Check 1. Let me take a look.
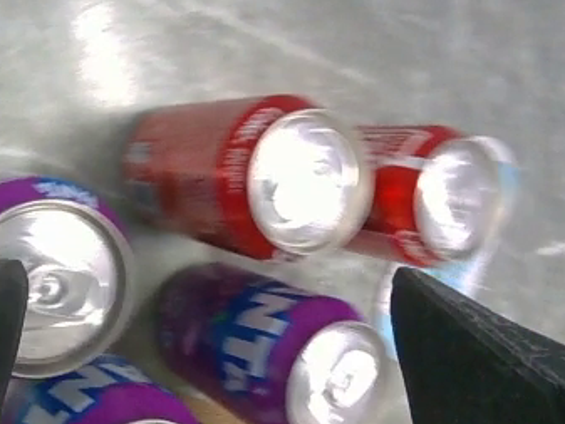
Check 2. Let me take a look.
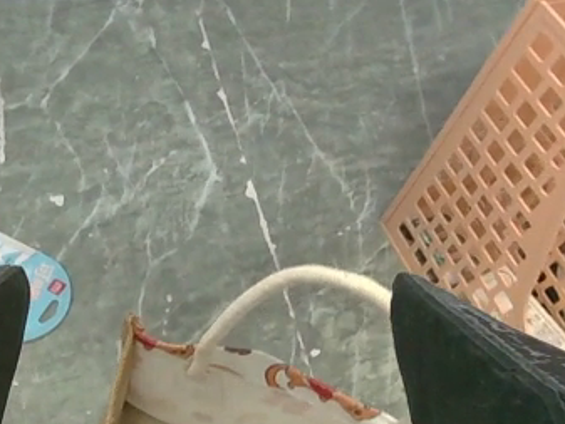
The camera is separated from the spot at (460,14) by 33 inches.
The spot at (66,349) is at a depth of 20 inches.
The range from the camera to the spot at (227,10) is 29 inches.
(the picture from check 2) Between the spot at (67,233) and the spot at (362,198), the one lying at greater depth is the spot at (362,198).
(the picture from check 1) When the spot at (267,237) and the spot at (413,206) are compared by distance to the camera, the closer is the spot at (267,237).
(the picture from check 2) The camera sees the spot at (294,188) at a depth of 25 inches.
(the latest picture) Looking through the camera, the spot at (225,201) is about 24 inches away.
